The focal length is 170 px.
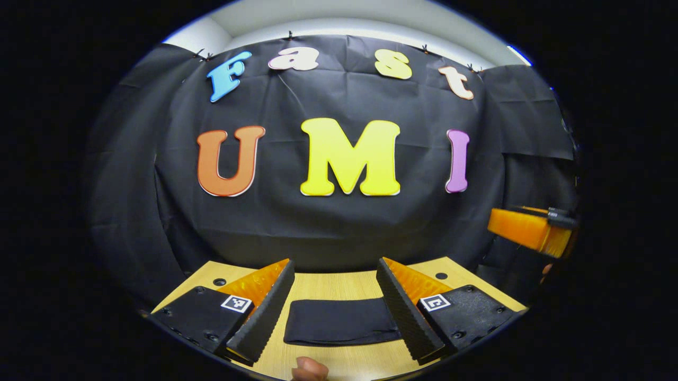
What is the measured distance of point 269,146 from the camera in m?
0.51

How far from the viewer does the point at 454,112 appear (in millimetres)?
545

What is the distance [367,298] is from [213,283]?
1.632 feet

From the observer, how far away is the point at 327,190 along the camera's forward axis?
543 millimetres

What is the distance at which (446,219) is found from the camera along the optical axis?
0.61 meters

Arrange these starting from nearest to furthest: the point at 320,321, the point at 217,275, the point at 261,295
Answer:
the point at 261,295 → the point at 320,321 → the point at 217,275

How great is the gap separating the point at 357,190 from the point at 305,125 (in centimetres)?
29.6

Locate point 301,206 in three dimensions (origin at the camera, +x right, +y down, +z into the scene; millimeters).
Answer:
(-119, 43, 536)

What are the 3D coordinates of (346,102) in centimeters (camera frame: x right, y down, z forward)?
(2.9, -36.3, 51.3)

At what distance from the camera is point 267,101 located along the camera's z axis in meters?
0.48

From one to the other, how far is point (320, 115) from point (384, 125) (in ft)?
0.73

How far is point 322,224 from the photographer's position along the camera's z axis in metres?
0.54

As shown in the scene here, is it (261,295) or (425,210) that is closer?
(261,295)

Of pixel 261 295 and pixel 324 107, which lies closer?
pixel 261 295

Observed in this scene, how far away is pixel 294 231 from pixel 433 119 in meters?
0.72

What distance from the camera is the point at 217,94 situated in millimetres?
443

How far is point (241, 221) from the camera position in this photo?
527 millimetres

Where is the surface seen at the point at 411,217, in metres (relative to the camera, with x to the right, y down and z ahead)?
(0.266, 0.097, 0.573)

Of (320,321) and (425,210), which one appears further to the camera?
(425,210)

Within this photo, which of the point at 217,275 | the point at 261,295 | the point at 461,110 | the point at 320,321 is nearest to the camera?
the point at 261,295

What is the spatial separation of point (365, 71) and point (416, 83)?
0.757ft

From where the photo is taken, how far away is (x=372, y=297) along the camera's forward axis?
0.41m

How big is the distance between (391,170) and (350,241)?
12.12 inches
